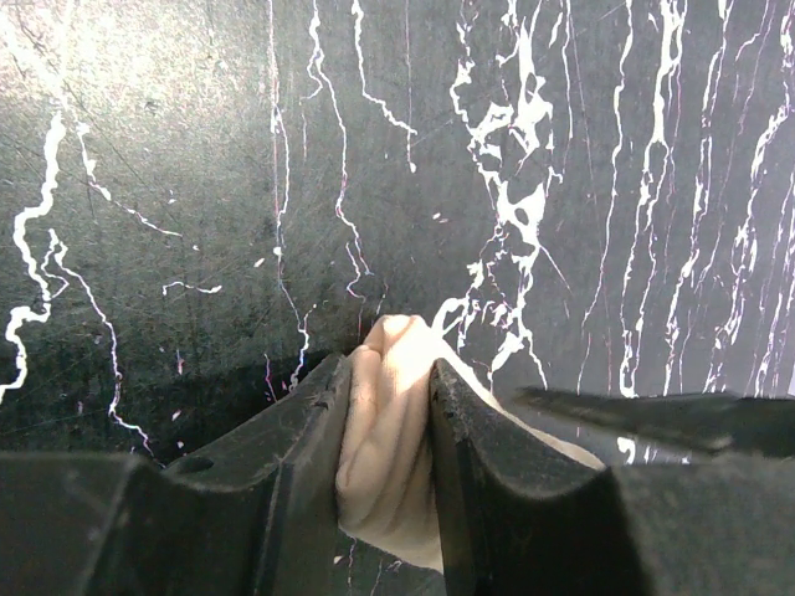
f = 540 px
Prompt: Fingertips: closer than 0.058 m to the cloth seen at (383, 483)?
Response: Yes

